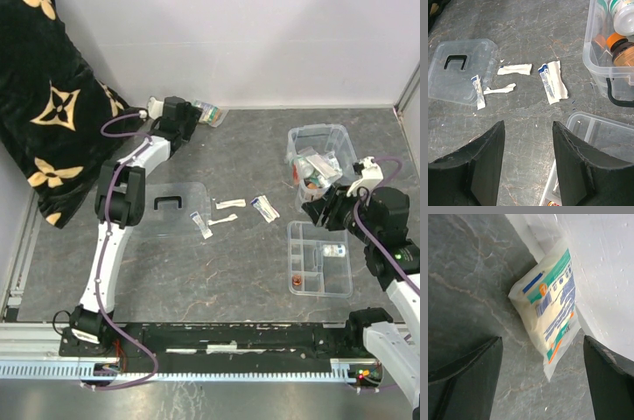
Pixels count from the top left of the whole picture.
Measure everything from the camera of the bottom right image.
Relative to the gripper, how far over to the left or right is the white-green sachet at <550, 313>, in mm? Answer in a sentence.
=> Seen from the wrist camera, the white-green sachet at <550, 313> is offset from the fingertips by 8 mm to the right.
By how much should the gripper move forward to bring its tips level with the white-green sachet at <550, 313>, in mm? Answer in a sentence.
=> Along where the gripper points, the separation between its tips and the white-green sachet at <550, 313> is 25 mm.
